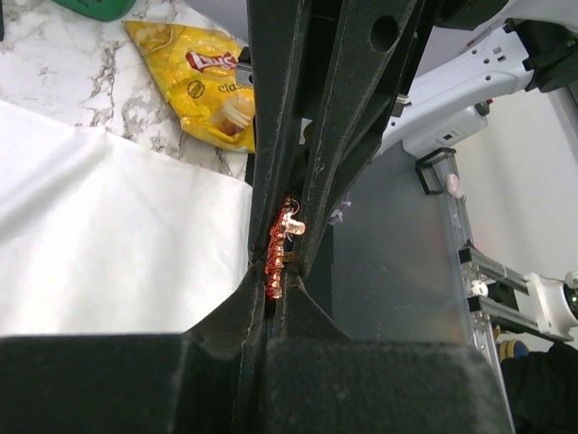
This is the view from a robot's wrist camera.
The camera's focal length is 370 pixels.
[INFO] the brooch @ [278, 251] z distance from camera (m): 0.122
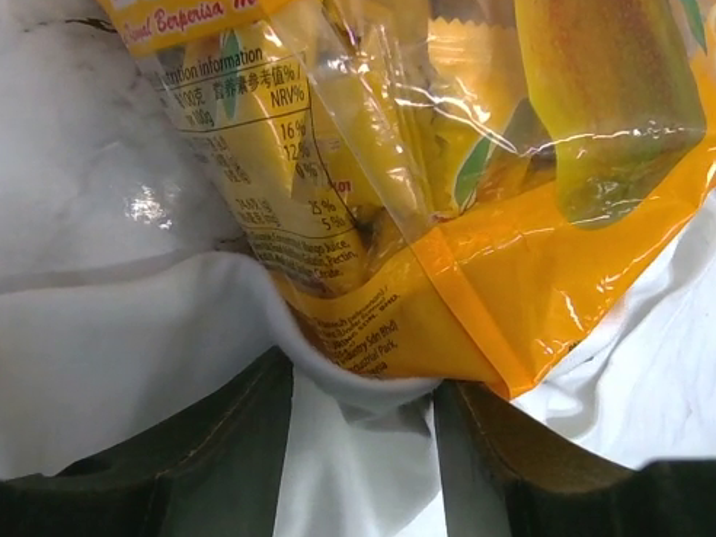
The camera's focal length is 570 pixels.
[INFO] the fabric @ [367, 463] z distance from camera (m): 0.153
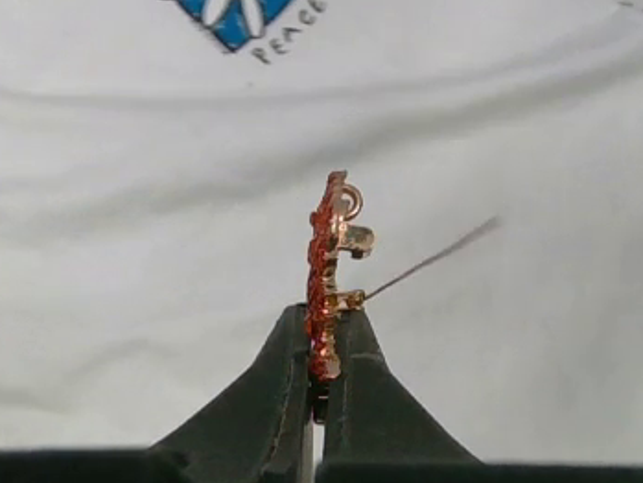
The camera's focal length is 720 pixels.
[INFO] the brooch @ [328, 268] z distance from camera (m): 0.128
